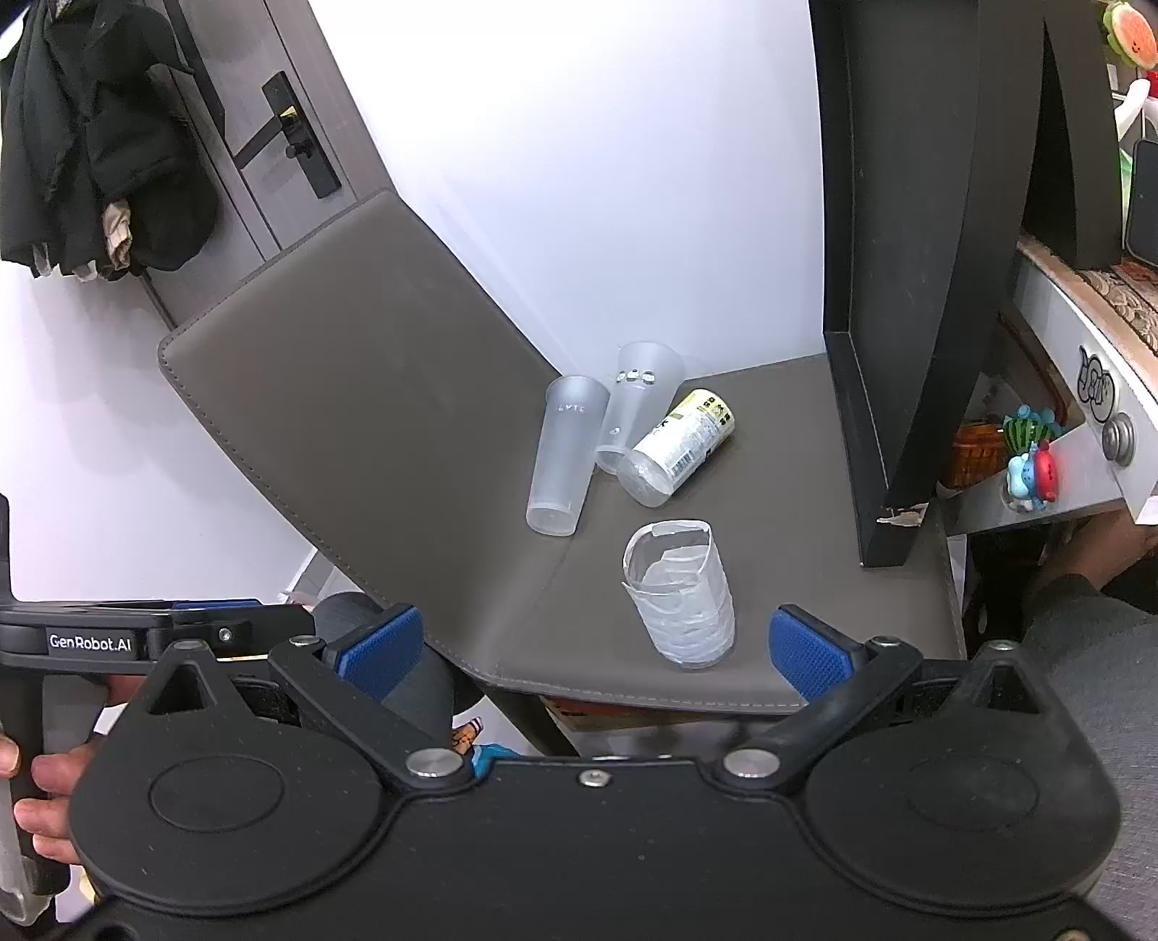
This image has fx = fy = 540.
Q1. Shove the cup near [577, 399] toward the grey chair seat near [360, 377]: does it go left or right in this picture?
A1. Left

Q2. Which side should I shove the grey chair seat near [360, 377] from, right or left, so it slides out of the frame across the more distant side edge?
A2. Left

